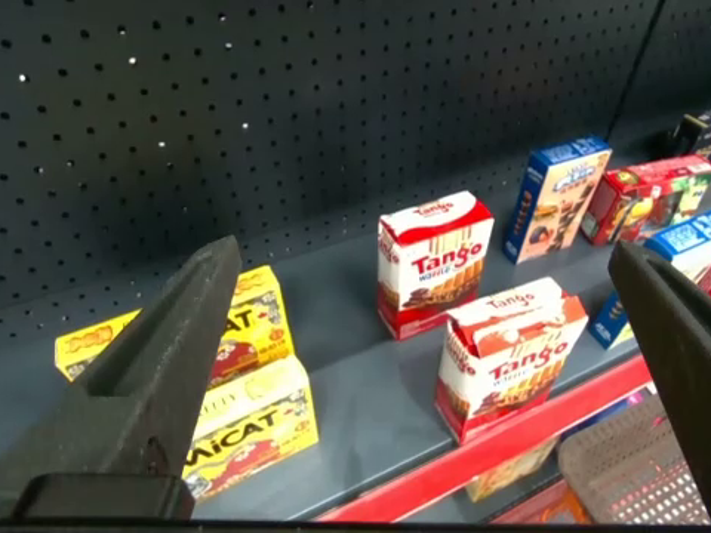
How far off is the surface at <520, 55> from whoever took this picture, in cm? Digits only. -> 51.6
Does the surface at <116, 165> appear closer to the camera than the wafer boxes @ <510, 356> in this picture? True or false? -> false
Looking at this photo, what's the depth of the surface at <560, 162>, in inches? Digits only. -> 18.2
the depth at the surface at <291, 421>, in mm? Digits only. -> 378
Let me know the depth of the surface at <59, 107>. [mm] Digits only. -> 386
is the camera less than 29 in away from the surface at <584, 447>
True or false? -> true
